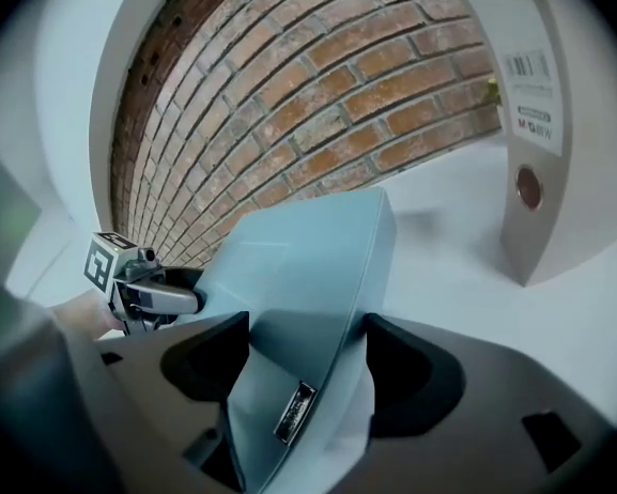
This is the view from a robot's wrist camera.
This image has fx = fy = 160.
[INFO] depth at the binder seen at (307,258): 8.8 cm
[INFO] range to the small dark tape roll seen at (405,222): Small dark tape roll not visible
